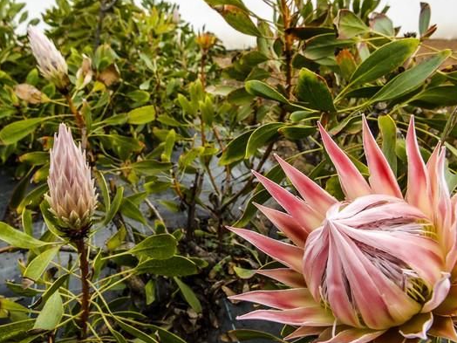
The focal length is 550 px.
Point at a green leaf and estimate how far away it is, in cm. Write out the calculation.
Position in the image: (411, 78)
Edge pixels: (371, 101), (450, 52)
Size in the image = sqrt((450 - 371)^2 + (101 - 52)^2) = 93 px
Actual size ≈ 7.9 cm
Depth = focal length * actual size / size in the image = 550 * 7.9 / 93 = 46.7 cm
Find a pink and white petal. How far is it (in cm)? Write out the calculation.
Position in the image: (416, 173)
Edge pixels: (412, 115), (425, 213)
Size in the image = sqrt((425 - 412)^2 + (213 - 115)^2) = 99 px
Actual size ≈ 6.9 cm
Depth = focal length * actual size / size in the image = 550 * 6.9 / 99 = 38.3 cm
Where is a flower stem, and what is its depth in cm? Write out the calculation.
Position in the image: (84, 284)
Edge pixels: (82, 237), (85, 337)
Size in the image = sqrt((85 - 82)^2 + (337 - 237)^2) = 100 px
Actual size ≈ 8.9 cm
Depth = focal length * actual size / size in the image = 550 * 8.9 / 100 = 49.0 cm
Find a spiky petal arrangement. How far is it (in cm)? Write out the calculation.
Position in the image: (70, 182)
Edge pixels: (61, 123), (77, 229)
Size in the image = sqrt((77 - 61)^2 + (229 - 123)^2) = 107 px
Actual size ≈ 8.5 cm
Depth = focal length * actual size / size in the image = 550 * 8.5 / 107 = 43.7 cm
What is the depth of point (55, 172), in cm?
42.9
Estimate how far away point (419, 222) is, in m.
0.389
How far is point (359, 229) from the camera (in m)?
0.373
